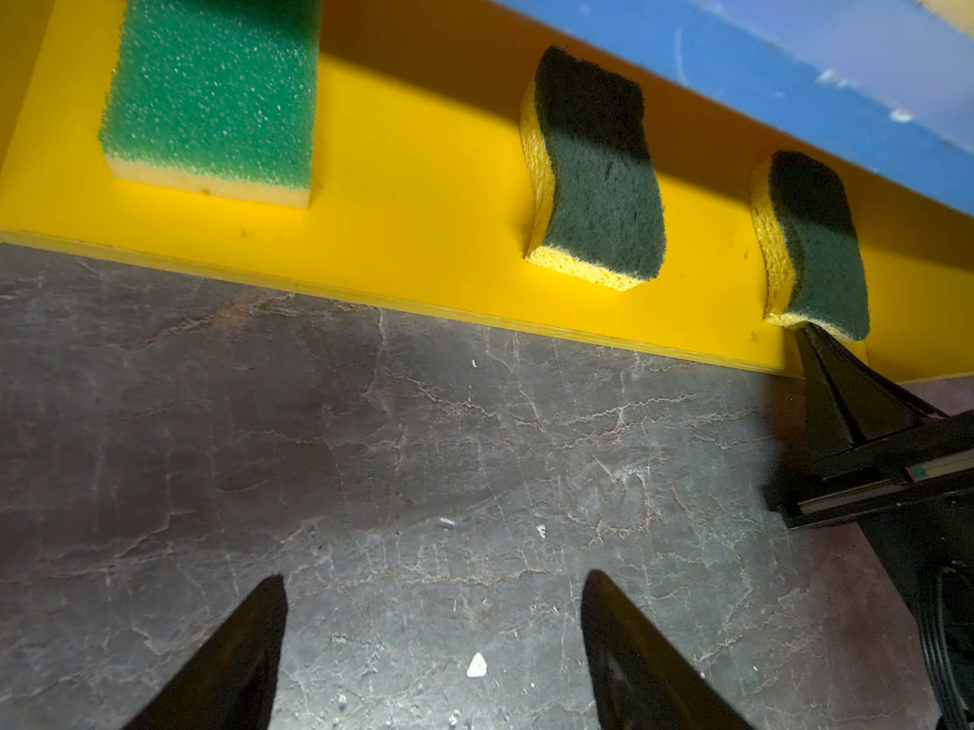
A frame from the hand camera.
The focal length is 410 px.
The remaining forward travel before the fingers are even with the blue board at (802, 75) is 2.6 cm.
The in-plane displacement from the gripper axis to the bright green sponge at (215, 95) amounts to 8.0 cm left and 10.2 cm up.
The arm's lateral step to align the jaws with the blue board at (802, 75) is 6.7 cm right.
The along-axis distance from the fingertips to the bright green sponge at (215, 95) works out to 11.3 cm.
